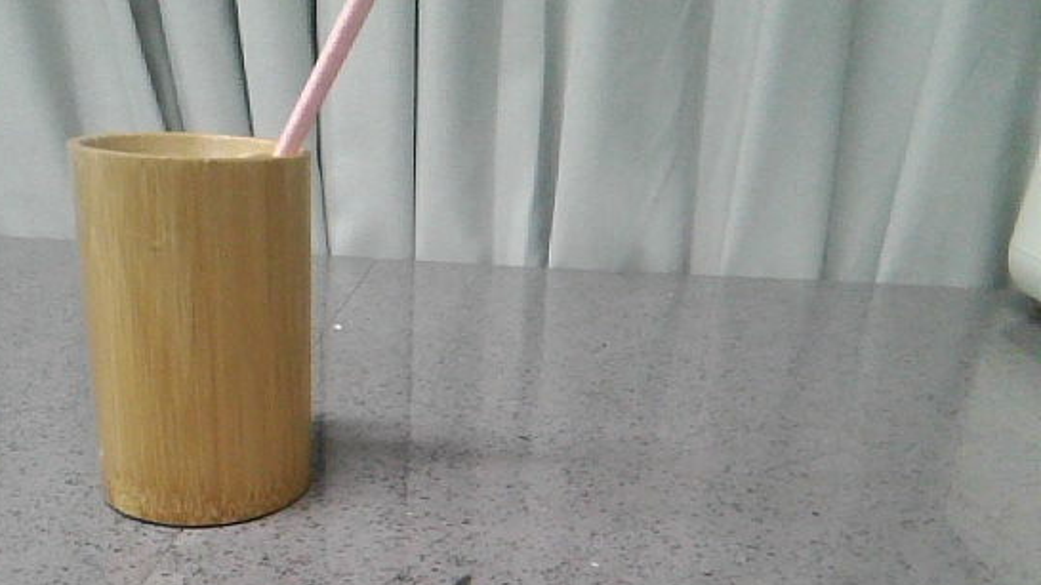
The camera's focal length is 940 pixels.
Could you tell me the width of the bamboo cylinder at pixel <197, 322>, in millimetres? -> I'd estimate 77 millimetres.
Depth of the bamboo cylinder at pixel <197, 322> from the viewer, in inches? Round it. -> I'd estimate 12 inches.
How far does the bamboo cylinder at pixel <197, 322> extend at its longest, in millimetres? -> I'd guess 150 millimetres.
